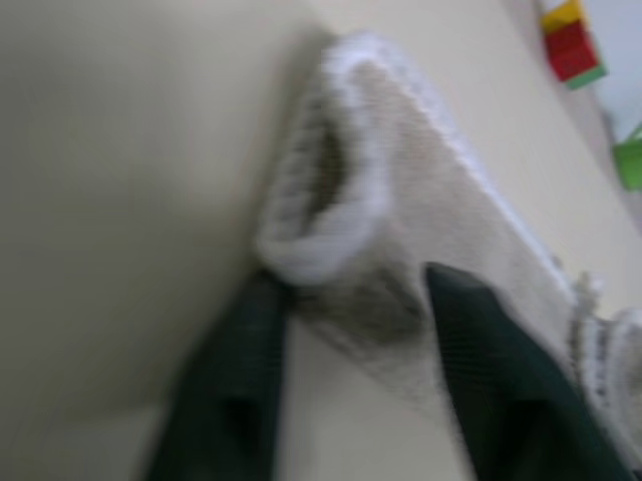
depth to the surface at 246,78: 0.097 m
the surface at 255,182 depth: 0.091 m
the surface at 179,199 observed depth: 0.081 m
